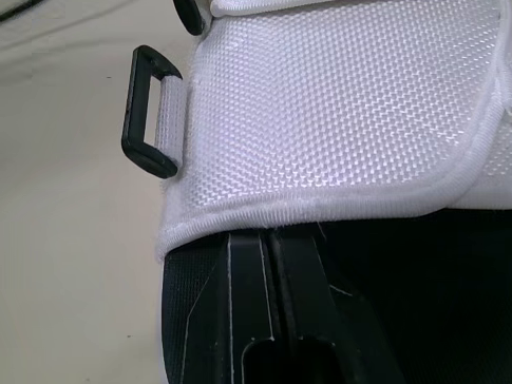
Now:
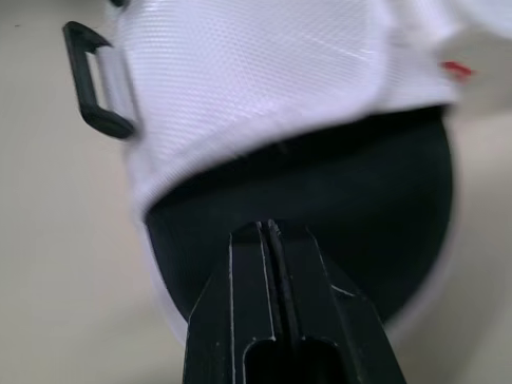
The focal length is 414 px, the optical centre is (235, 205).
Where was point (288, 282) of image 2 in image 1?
on the gripper
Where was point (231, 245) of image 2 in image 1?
on the gripper
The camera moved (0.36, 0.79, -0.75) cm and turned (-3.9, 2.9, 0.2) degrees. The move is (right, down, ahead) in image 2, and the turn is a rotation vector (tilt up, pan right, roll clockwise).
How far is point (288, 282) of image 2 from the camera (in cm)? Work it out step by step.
Match in image 1: it moves with the camera, so can't triangulate
Depth by eye ~ 6.8 cm
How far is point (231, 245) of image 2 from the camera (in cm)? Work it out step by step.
Match in image 1: it moves with the camera, so can't triangulate
Depth by eye ~ 8.2 cm
